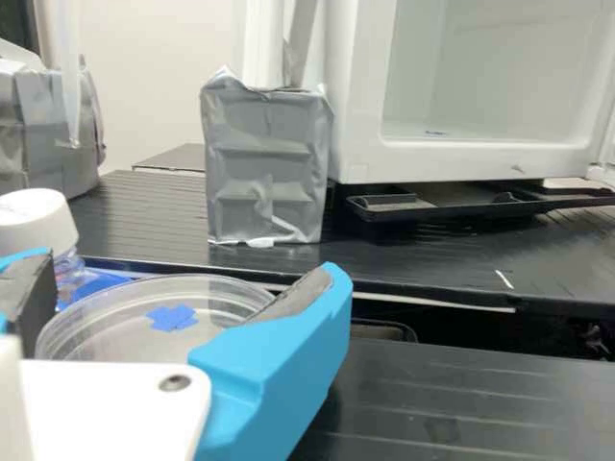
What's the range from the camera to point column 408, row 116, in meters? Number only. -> 0.670
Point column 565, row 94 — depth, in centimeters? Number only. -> 47.8
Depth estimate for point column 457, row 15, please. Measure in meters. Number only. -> 0.622
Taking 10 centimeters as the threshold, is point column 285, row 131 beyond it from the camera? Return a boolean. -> true
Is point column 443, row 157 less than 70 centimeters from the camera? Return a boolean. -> true
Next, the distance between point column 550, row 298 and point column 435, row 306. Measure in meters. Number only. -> 0.069
